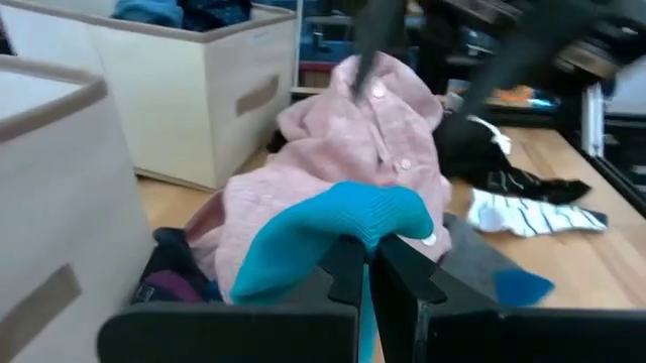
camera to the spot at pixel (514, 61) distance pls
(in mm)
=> Somewhere near 149 millimeters.
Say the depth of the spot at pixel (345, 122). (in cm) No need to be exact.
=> Roughly 41 centimeters from the viewpoint.
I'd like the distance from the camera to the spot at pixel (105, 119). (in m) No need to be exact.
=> 0.20 meters.
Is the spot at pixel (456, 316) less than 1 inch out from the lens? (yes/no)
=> No.
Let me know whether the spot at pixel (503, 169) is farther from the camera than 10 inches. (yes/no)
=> Yes.
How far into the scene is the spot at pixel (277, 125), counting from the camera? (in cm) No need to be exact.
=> The depth is 59 centimeters.
